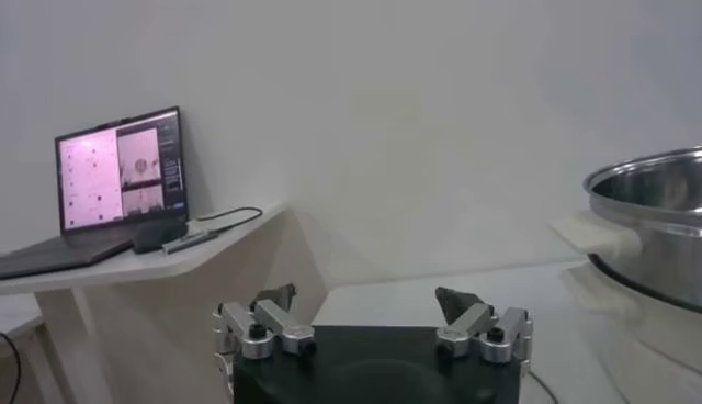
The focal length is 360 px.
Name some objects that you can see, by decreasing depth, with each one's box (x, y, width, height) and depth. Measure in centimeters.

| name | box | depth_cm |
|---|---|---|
| black laptop | [0, 108, 188, 171] | 88.8 |
| black computer mouse | [133, 218, 55, 36] | 59.0 |
| white electric cooker | [552, 146, 150, 257] | 29.1 |
| silver metal pot | [569, 147, 133, 166] | 27.8 |

